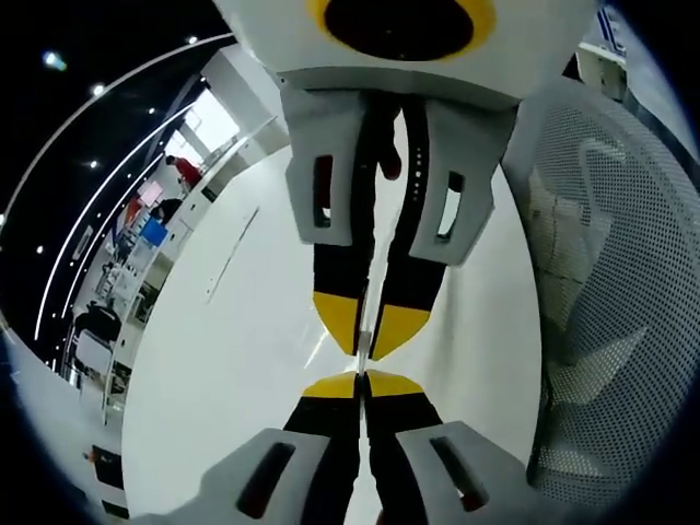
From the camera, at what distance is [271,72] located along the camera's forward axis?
3.511 meters

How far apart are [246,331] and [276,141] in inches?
172.25

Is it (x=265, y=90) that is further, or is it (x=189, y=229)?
(x=265, y=90)

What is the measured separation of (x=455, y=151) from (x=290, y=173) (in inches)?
2.37

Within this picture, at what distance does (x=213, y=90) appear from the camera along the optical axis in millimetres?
3105

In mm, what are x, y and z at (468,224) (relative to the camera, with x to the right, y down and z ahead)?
(42, -14, 78)

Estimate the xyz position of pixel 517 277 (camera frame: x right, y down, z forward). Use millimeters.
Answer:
(163, 14, 191)

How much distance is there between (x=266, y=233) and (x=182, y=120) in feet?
21.945

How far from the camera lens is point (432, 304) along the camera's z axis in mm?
97

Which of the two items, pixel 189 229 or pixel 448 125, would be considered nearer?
pixel 448 125

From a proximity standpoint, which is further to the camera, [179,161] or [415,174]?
[179,161]

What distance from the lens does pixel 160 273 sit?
2.479m

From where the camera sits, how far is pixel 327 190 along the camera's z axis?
0.086 meters

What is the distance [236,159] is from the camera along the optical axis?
277.4 cm

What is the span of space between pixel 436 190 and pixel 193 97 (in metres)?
6.498

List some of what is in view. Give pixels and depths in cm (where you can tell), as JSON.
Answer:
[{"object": "grey mesh office chair", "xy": [613, 306]}, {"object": "clear plastic zip bag", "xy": [363, 352]}, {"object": "white table", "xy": [219, 361], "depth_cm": 32.2}]

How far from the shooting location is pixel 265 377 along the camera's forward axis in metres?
0.263

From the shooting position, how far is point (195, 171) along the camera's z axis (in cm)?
334.7
